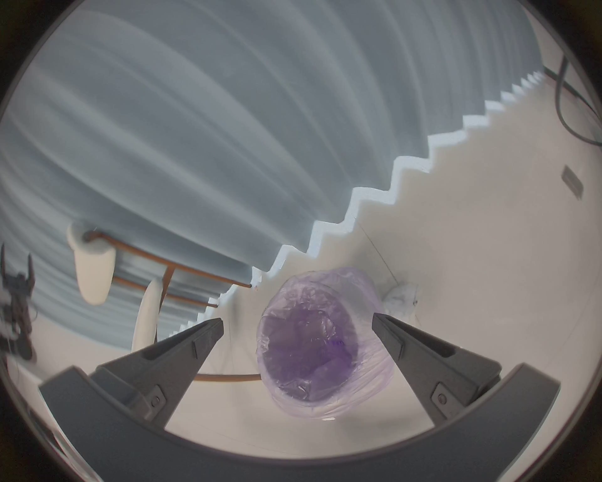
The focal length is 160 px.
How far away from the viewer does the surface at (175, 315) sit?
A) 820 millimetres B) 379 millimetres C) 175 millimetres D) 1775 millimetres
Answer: A
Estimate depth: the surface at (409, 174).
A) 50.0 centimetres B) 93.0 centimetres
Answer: A
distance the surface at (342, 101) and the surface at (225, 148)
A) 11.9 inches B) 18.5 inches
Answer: A
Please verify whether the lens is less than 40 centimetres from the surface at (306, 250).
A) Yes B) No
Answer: B
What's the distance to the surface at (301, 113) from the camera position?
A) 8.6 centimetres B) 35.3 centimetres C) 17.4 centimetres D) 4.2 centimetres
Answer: B
